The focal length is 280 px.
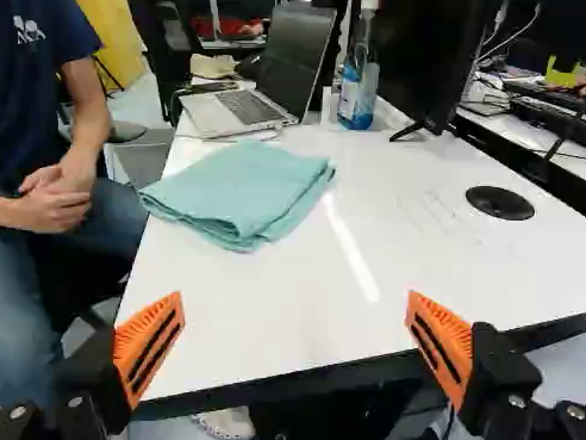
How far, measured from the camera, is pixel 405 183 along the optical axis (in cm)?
46.3

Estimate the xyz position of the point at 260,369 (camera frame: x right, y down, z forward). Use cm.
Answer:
(-2.5, 11.6, 21.4)

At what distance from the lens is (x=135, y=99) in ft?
11.927

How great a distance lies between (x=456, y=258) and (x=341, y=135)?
387 mm

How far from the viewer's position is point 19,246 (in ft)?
2.107

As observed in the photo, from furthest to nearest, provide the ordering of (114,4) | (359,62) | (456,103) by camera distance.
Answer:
(114,4)
(359,62)
(456,103)

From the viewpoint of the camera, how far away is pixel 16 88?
637mm

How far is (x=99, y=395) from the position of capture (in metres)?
0.106

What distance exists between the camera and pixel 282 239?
346mm

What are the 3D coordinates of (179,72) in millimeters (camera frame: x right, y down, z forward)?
(-607, -787, 1562)

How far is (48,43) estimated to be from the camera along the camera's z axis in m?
0.685

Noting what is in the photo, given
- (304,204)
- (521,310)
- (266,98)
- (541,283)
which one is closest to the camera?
(521,310)

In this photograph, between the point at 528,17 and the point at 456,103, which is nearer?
the point at 456,103

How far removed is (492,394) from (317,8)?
73.5cm

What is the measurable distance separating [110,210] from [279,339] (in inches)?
26.22

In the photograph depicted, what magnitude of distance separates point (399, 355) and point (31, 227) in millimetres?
720

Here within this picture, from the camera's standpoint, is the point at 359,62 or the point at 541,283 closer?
the point at 541,283

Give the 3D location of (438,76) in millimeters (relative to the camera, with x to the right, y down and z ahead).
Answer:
(250, -244, 501)

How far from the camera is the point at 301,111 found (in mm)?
671

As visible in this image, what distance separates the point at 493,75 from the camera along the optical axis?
1094 mm

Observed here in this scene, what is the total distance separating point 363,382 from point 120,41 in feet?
17.154

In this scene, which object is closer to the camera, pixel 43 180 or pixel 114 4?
pixel 43 180

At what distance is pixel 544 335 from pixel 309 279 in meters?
0.233
